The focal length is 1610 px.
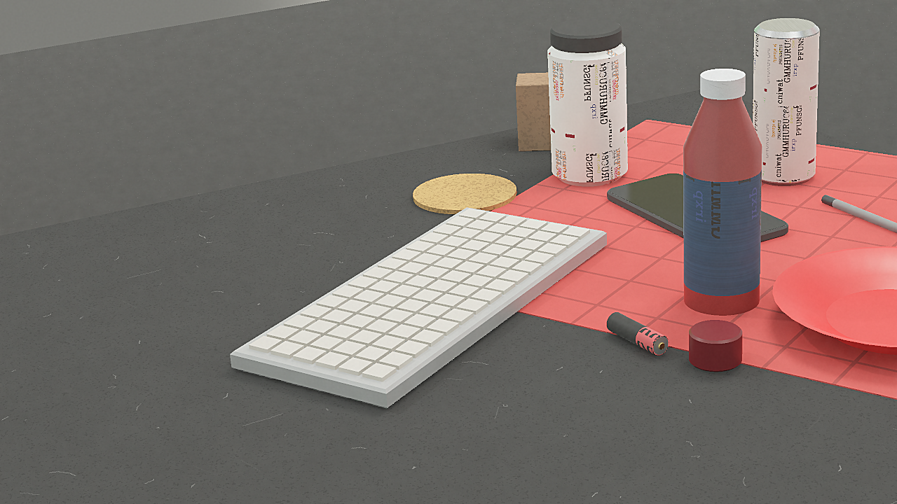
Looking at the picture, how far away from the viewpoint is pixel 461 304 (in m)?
1.137

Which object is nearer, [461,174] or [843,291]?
[843,291]

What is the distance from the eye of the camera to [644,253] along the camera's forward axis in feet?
4.089

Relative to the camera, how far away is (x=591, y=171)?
1378mm

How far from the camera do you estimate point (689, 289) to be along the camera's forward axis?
44.97 inches

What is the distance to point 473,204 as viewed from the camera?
4.444 ft

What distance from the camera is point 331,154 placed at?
4312 mm

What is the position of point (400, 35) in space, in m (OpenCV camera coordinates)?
(-0.162, -0.730, 5.423)

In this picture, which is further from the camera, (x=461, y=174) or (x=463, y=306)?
(x=461, y=174)

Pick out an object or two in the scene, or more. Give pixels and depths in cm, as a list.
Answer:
- jar (588,101): 135.4 cm
- can (786,99): 132.9 cm

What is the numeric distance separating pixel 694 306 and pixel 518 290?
0.412ft

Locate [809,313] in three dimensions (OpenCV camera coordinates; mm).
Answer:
(248, 42, 1106)

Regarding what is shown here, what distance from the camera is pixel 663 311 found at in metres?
1.146

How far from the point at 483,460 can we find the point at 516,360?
135mm

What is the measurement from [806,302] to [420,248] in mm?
297

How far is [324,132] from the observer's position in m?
4.490

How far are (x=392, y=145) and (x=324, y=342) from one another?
3280 mm

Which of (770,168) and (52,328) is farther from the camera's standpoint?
(770,168)
